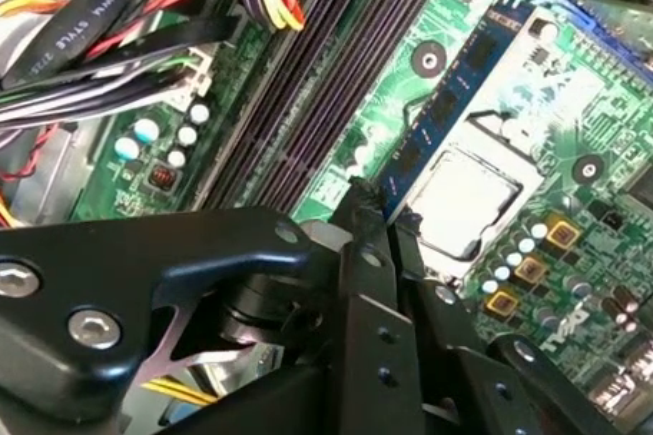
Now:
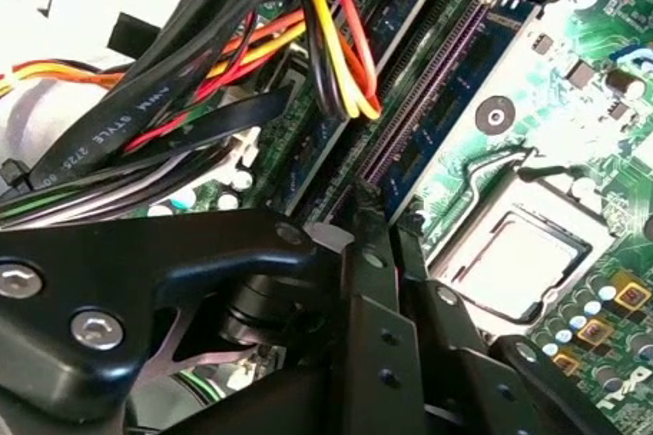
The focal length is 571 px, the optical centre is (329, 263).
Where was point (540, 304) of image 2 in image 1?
[479, 242]
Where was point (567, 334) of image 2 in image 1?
[505, 271]
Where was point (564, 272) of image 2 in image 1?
[499, 210]
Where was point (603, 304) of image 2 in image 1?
[536, 242]
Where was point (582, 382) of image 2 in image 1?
[524, 324]
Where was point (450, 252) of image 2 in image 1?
hidden
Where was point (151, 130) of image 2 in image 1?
[106, 39]
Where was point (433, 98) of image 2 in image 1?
[369, 41]
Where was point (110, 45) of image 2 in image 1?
out of view
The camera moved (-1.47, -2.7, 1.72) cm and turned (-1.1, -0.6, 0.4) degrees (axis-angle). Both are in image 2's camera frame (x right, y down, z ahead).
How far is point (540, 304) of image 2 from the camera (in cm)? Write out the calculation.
Same point in image 1: (479, 242)
Lens distortion: small
With the camera's turn undone = (479, 242) rotated by (1.1, 0.6, -0.4) degrees = (485, 230)
Shift in y = 230 − 304 = -74 px
Pixels from centre = 230 − 263 = -33 px
Depth = (focal length × move down − pixels from centre × move ahead) ÷ shift = (571 × (-2.7) − (-33) × 1.72) ÷ (-74) = (-1541.7 − (-56.76)) ÷ (-74) = -1484.94 ÷ (-74) = 20.1 cm
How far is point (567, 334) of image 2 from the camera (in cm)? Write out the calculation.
Same point in image 1: (505, 271)
Lens distortion: small
With the camera's turn undone = (505, 271) rotated by (1.1, 0.6, -0.4) degrees = (512, 259)
Shift in y = 259 − 334 = -75 px
Pixels from centre = 259 − 263 = -4 px
Depth = (focal length × move down − pixels from centre × move ahead) ÷ shift = (571 × (-2.7) − (-4) × 1.72) ÷ (-75) = (-1541.7 − (-6.88)) ÷ (-75) = -1534.82 ÷ (-75) = 20.5 cm
